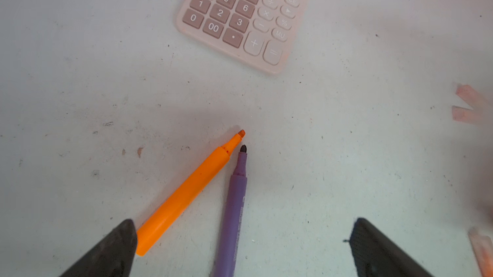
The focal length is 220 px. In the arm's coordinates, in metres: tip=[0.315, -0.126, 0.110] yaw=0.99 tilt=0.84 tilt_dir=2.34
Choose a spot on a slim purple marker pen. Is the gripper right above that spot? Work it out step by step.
Slim purple marker pen: pixel (233, 221)
Going straight down, the gripper lands at: (213, 215)
Offset right in the picture ≈ 0.014 m
Offset up in the picture ≈ -0.004 m
Picture right, in the arm's axes = (cos(yaw), sin(yaw)) = (cos(0.99), sin(0.99)) = (0.549, 0.836)
Picture up, in the arm's axes = (-sin(yaw), cos(yaw)) = (-0.836, 0.549)
Move = offset right * picture right + offset up * picture up = 0.014 * (0.549, 0.836) + (-0.004) * (-0.836, 0.549) = (0.011, 0.010) m
Target = tip + move = (0.315, -0.126) + (0.011, 0.010) = (0.326, -0.116) m
Length of the move = sqrt(0.011^2 + 0.010^2) = 0.015 m
Lined up (within 0.02 m)? 0.015 < 0.02, so yes
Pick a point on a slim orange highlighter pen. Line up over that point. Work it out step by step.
Slim orange highlighter pen: pixel (186, 193)
Going straight down, the gripper lands at: (213, 215)
Offset right in the picture ≈ -0.024 m
Offset up in the picture ≈ 0.017 m
Picture right, in the arm's axes = (cos(yaw), sin(yaw)) = (cos(0.99), sin(0.99)) = (0.549, 0.836)
Picture up, in the arm's axes = (-sin(yaw), cos(yaw)) = (-0.836, 0.549)
Move = offset right * picture right + offset up * picture up = -0.024 * (0.549, 0.836) + 0.017 * (-0.836, 0.549) = (-0.027, -0.011) m
Target = tip + move = (0.315, -0.126) + (-0.027, -0.011) = (0.288, -0.137) m
Length of the move = sqrt((-0.027)^2 + (-0.011)^2) = 0.029 m
Lined up already (within 0.02 m)? 0.029 >= 0.02, so no
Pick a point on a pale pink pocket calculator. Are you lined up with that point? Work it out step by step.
Pale pink pocket calculator: pixel (246, 0)
Going straight down, the gripper lands at: (213, 215)
Offset right in the picture ≈ 0.024 m
Offset up in the picture ≈ 0.194 m
Picture right, in the arm's axes = (cos(yaw), sin(yaw)) = (cos(0.99), sin(0.99)) = (0.549, 0.836)
Picture up, in the arm's axes = (-sin(yaw), cos(yaw)) = (-0.836, 0.549)
Move = offset right * picture right + offset up * picture up = 0.024 * (0.549, 0.836) + 0.194 * (-0.836, 0.549) = (-0.149, 0.127) m
Target = tip + move = (0.315, -0.126) + (-0.149, 0.127) = (0.166, 0.001) m
Length of the move = sqrt((-0.149)^2 + 0.127^2) = 0.196 m
Lined up (within 0.02 m)? 0.196 >= 0.02, so no
